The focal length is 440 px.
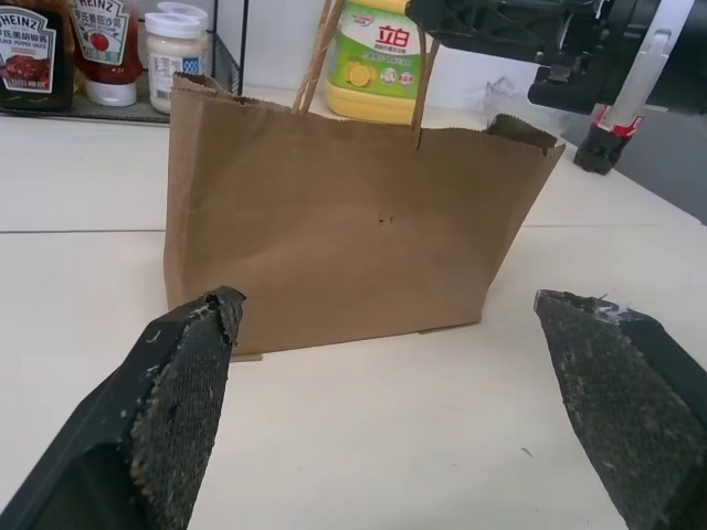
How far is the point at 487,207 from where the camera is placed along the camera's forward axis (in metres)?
0.268

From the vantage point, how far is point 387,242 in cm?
25.3

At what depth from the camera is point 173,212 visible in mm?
209

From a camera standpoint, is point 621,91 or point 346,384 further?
point 346,384

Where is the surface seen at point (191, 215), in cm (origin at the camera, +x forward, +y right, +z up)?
(20.1, -7.4, 2.4)

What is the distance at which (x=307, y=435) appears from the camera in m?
0.223

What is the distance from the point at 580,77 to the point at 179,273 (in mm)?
204

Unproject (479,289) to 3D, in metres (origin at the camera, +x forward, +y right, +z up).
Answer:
(0.305, 0.089, -0.016)

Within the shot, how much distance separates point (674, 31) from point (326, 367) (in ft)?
0.746

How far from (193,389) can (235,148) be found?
0.473ft

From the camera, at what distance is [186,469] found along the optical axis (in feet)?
0.232

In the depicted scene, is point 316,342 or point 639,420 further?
point 316,342

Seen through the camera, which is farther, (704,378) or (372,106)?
(372,106)

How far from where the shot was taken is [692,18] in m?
0.165

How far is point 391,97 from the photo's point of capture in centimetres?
63.6

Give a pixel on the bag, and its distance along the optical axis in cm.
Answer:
[341, 226], 23.7 cm

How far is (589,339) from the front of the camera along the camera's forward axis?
0.081 metres

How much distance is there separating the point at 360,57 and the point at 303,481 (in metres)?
0.552
